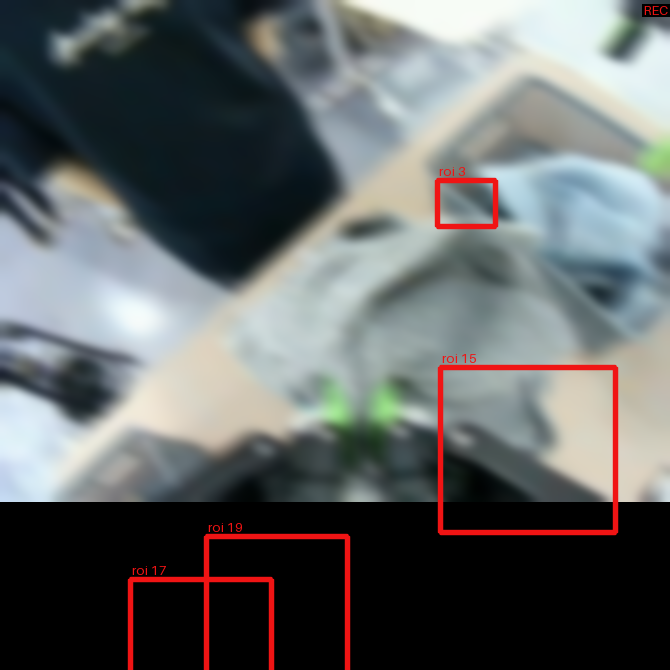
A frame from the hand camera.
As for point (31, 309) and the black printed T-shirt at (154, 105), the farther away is point (31, 309).
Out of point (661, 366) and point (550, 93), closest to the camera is point (661, 366).
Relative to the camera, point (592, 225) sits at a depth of 35.4 cm.
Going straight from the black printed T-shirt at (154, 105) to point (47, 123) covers 14.2 cm.
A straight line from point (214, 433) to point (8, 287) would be 282.2 cm long.
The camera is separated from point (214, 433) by 50.0 cm.
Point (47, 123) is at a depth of 39.2 cm.
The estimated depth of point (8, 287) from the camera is 226.1 cm.
